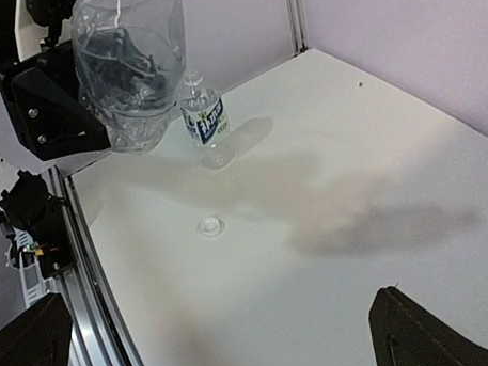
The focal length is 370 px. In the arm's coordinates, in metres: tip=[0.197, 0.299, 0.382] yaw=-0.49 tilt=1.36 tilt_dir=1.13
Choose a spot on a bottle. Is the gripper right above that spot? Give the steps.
Bottle: at (127, 18)
Where the gripper would land: below the picture
Offset right in the picture: about -0.022 m
Offset up in the picture: about 0.096 m
Picture right, in the arm's axes = (cos(yaw), sin(yaw)) = (cos(-0.49), sin(-0.49)) = (0.882, -0.471)
Picture up, in the arm's axes = (-sin(yaw), cos(yaw)) = (0.471, 0.882)
Move = offset right * picture right + offset up * picture up = -0.022 * (0.882, -0.471) + 0.096 * (0.471, 0.882) = (0.026, 0.095) m
Goal = tip + move = (0.197, 0.299) + (0.026, 0.095) = (0.223, 0.394) m
Length of the move = sqrt(0.026^2 + 0.095^2) = 0.098 m
Lined up (within 0.02 m)? 0.098 >= 0.02, so no
